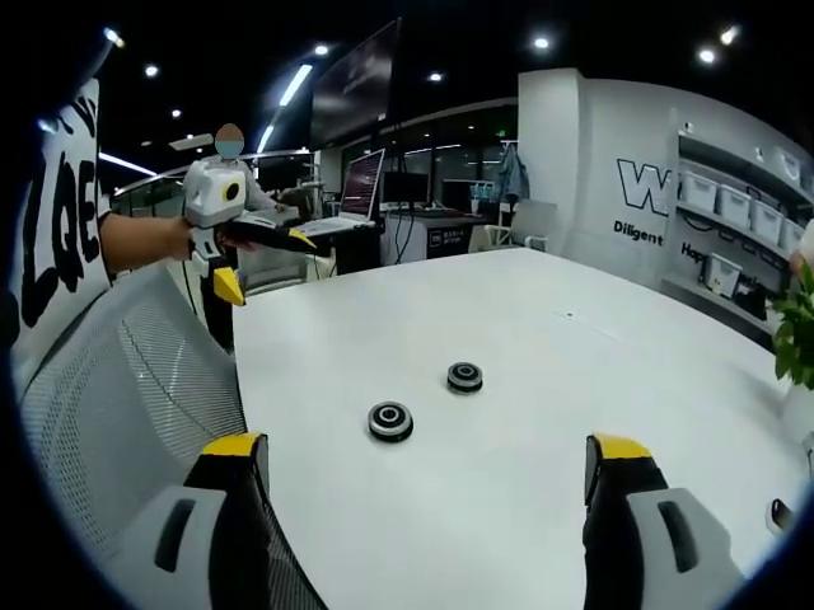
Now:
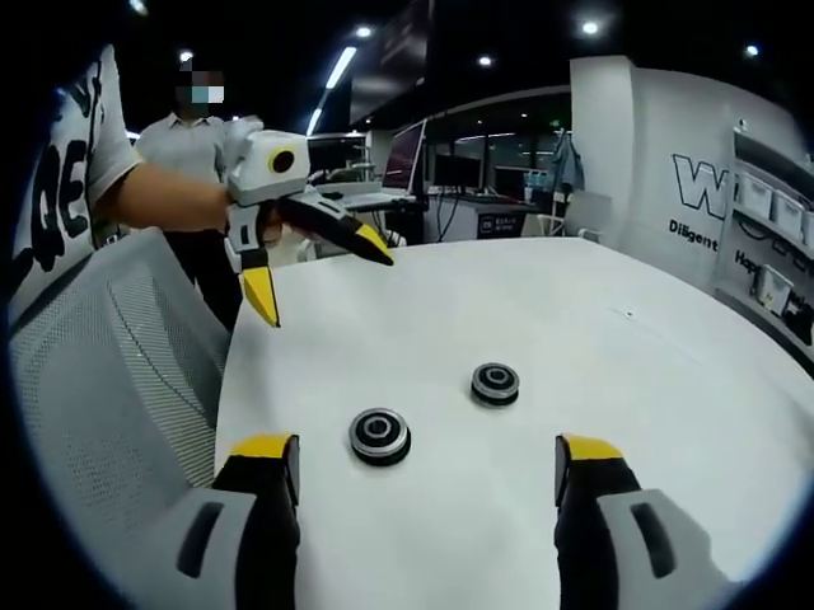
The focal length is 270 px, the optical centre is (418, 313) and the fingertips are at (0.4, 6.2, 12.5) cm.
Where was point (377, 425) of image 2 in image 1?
[388, 412]
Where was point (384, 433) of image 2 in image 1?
[394, 418]
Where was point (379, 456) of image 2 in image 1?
[392, 434]
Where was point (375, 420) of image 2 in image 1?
[387, 409]
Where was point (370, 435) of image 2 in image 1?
[384, 419]
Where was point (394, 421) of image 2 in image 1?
[400, 410]
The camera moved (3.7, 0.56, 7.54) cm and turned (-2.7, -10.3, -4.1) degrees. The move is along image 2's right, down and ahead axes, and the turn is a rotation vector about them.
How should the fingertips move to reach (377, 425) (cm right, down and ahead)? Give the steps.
In image 1: (388, 412)
Lens distortion: small
Without the rotation = (388, 412) rotated by (2.7, 10.3, 4.1) degrees = (430, 397)
Disparity in x = 430 - 377 = 53 px
Pixels from centre = 430 - 418 = 12 px
Depth = (focal length * move right - pixels from centre * move ahead) / disparity = (270 * 3.7 - 12 * 7.54) / 53 = (999 - 90.48) / 53 = 908.52 / 53 = 17.1 cm
Right of the camera ≈ -2.8 cm
Down from the camera ≈ 7.6 cm
Offset = (right, down, depth) - fingertips = (-2.8, 7.6, 17.1) - (0.4, 6.2, 12.5) = (-3.2, 1.4, 4.6) cm
Between the fingers? no
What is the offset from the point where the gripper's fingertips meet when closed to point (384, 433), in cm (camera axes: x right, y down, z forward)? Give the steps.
In image 1: (394, 418)
Lens distortion: small
Without the rotation = (394, 418) rotated by (2.7, 10.3, 4.1) degrees = (436, 403)
Disparity in x = 436 - 384 = 52 px
Pixels from centre = 436 - 418 = 18 px
Depth = (focal length * move right - pixels from centre * move ahead) / disparity = (270 * 3.7 - 18 * 7.54) / 52 = (999 - 135.72) / 52 = 863.28 / 52 = 16.6 cm
Right of the camera ≈ -2.2 cm
Down from the camera ≈ 8.1 cm
Offset = (right, down, depth) - fingertips = (-2.2, 8.1, 16.6) - (0.4, 6.2, 12.5) = (-2.6, 1.9, 4.1) cm
Between the fingers? no
